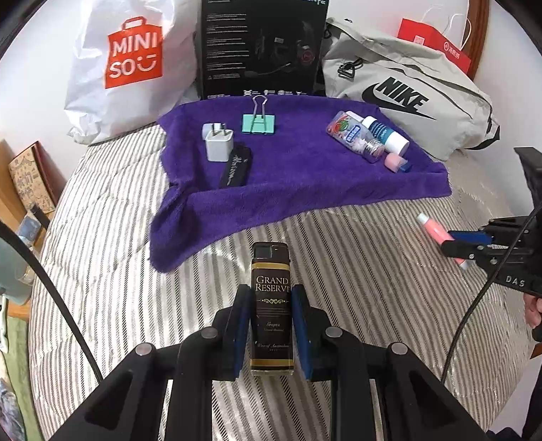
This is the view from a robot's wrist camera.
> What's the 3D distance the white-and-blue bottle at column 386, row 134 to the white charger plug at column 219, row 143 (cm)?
The straight-line distance between the white-and-blue bottle at column 386, row 134 and the white charger plug at column 219, row 143 is 23.1 centimetres.
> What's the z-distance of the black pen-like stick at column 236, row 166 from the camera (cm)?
The black pen-like stick at column 236, row 166 sits 21.4 centimetres from the camera.
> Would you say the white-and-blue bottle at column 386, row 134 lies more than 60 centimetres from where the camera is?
no
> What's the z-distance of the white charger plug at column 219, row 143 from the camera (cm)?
The distance between the lens and the white charger plug at column 219, row 143 is 21.7 centimetres.
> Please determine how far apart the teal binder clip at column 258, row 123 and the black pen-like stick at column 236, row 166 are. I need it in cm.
The distance separating the teal binder clip at column 258, row 123 and the black pen-like stick at column 236, row 166 is roughly 9.7 centimetres.
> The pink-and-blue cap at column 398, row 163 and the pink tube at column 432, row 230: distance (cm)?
Taking depth into account, the pink-and-blue cap at column 398, row 163 and the pink tube at column 432, row 230 are 10.2 centimetres apart.
